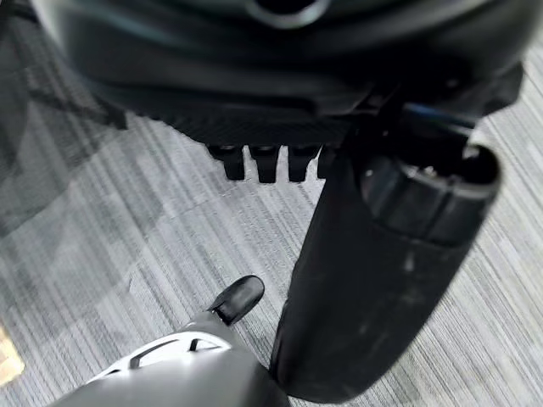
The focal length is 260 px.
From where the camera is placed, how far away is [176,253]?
1.871ft

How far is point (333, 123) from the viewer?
63 mm

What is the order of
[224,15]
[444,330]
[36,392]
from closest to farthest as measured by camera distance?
1. [224,15]
2. [36,392]
3. [444,330]

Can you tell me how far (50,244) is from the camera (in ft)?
1.745

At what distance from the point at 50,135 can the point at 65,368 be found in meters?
0.493

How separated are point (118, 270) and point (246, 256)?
271 millimetres

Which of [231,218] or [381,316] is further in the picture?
[231,218]

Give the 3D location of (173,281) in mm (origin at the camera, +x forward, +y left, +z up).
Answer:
(559, 243, -149)

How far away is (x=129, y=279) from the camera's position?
54.7 cm

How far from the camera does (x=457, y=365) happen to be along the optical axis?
60.9 cm

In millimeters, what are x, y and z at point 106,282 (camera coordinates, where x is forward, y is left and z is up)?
(539, 375, -147)

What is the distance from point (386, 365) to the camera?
0.066m

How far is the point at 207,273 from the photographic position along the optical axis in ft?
1.880

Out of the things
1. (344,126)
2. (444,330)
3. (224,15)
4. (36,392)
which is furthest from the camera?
(444,330)

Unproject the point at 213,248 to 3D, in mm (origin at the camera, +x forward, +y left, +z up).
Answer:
(584, 163, -82)

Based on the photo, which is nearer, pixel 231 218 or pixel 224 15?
pixel 224 15

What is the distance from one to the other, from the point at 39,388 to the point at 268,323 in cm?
46.3

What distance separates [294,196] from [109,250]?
1.409 feet

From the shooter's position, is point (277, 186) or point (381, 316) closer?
point (381, 316)

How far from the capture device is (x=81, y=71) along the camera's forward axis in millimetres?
54

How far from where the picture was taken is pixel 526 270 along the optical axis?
706 mm

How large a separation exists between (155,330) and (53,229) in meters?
0.302

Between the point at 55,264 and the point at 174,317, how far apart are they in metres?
0.267
